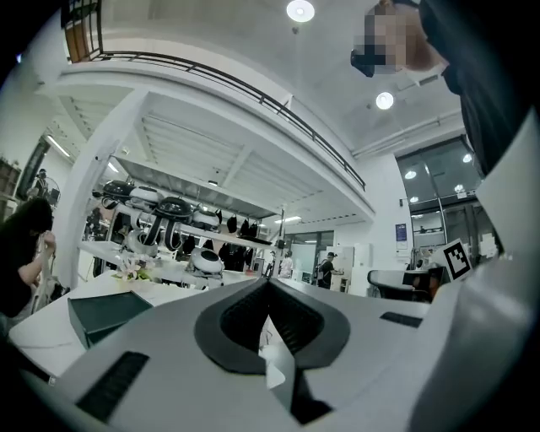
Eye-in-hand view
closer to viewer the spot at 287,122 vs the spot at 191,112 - the spot at 191,112
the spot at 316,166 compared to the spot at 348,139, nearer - the spot at 316,166
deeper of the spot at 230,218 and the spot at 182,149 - the spot at 182,149
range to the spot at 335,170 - 6.6 ft
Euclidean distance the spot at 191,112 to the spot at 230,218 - 4.7 ft
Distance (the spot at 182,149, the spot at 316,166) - 8.0 ft
